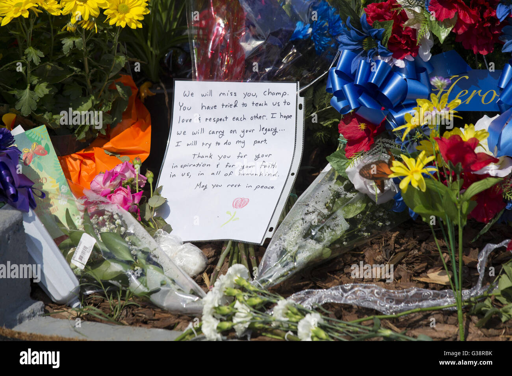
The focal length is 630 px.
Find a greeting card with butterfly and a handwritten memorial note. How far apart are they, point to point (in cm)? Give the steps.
Greeting card with butterfly: pixel (44, 173), depth ≈ 104.5 cm
Handwritten memorial note: pixel (230, 157), depth ≈ 113.2 cm
Gap in the image plane ≈ 30.9 cm
Depth gap = 113.2 - 104.5 = 8.7 cm
Straight-line distance = sqrt(gap in the image plane^2 + depth gap^2) = sqrt(30.9^2 + 8.7^2) = 32.1 cm
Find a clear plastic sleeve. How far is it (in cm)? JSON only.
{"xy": [123, 254], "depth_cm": 97.2}
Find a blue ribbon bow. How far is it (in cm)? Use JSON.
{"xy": [377, 88], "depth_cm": 98.4}
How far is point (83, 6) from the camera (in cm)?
103.5
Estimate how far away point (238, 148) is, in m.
1.134
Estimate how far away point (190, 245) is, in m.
1.052
